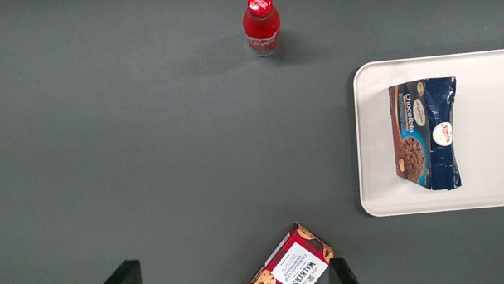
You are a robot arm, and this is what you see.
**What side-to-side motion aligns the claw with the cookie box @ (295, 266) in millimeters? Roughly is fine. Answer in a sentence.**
Lining my fingers up with the cookie box @ (295, 266) takes a sideways move of 79 millimeters right.

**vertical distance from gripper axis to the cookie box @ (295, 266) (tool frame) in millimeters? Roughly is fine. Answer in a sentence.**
In the tool frame, the up-or-down offset from the tool line to the cookie box @ (295, 266) is 186 millimeters down.

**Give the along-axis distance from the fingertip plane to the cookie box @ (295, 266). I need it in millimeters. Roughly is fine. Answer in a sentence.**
Along the tool axis, the cookie box @ (295, 266) sits beyond the tool tip by 337 millimeters.

